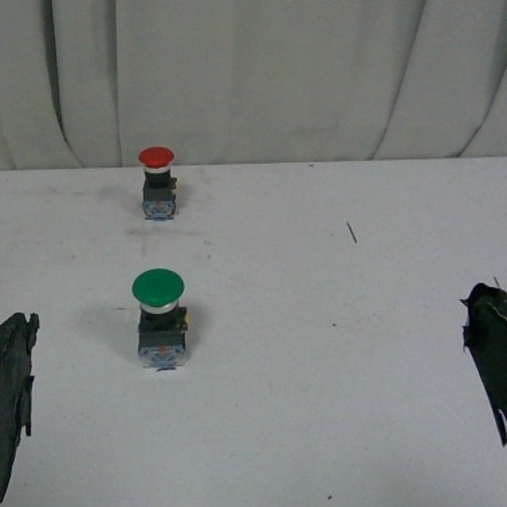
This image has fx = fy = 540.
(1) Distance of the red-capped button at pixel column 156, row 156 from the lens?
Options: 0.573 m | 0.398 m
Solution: 0.573 m
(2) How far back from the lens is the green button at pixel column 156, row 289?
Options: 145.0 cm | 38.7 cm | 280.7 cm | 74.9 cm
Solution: 38.7 cm
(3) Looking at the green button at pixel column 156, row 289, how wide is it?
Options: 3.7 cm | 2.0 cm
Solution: 3.7 cm
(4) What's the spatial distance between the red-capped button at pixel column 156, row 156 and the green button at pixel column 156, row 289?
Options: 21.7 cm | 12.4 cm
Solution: 21.7 cm
